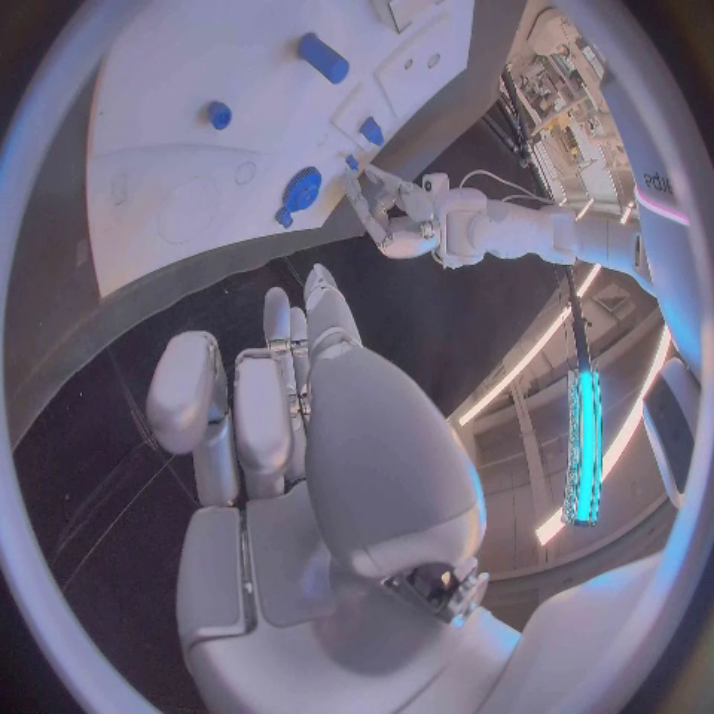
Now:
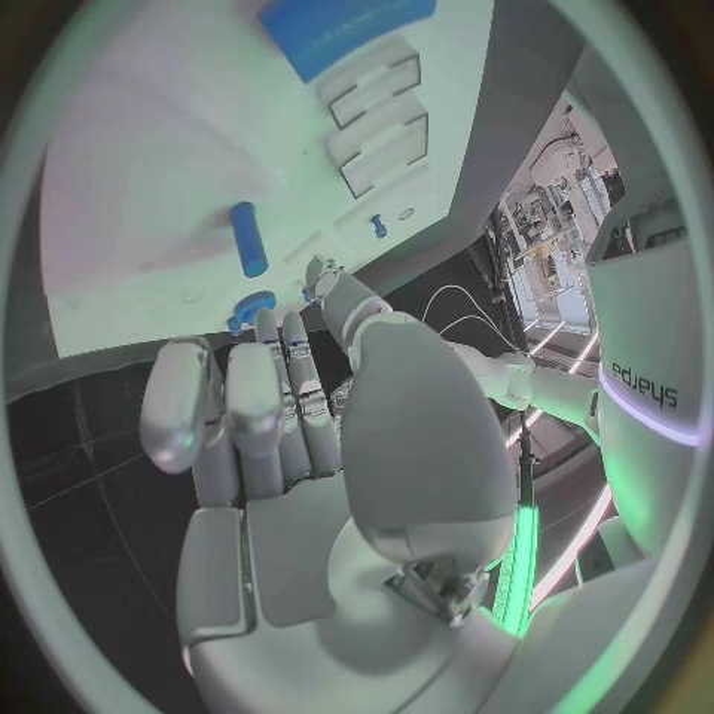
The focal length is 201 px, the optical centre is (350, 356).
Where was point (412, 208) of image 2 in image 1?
[438, 54]
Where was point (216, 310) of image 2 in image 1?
[267, 197]
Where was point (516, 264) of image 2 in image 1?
[534, 140]
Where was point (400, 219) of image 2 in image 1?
[429, 67]
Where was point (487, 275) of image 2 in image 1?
[510, 140]
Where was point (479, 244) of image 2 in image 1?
[495, 112]
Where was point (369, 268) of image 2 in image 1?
[401, 137]
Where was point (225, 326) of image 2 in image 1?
[274, 223]
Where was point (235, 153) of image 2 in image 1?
out of view
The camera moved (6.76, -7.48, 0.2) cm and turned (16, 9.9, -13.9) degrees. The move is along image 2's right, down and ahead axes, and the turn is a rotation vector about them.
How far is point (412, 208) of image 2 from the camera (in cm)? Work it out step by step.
Same point in image 1: (438, 54)
Lens distortion: too large to triangulate
Depth by eye ≈ 22.8 cm
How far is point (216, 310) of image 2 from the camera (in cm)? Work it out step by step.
Same point in image 1: (267, 197)
Lens distortion: too large to triangulate
Depth by eye ≈ 22.7 cm
